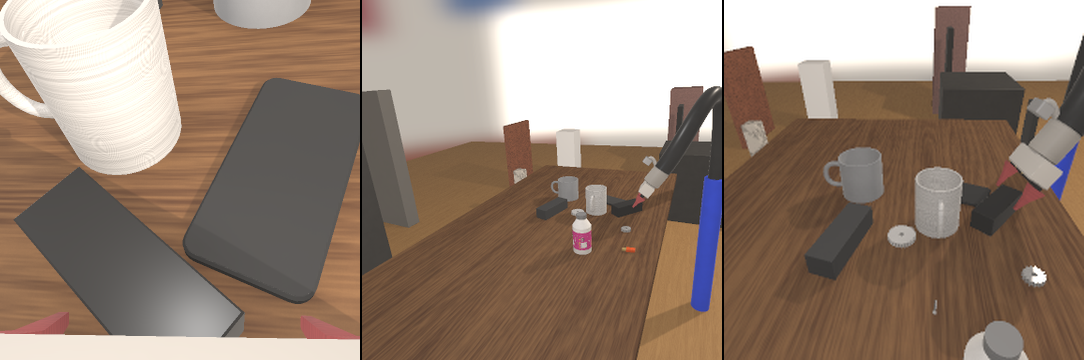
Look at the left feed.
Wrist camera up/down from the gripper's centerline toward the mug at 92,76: up
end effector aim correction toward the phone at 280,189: 0.055 m right and 0.055 m up
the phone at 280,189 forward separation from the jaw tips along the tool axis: 0.051 m
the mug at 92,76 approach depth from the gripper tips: 0.016 m
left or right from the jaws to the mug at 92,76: left
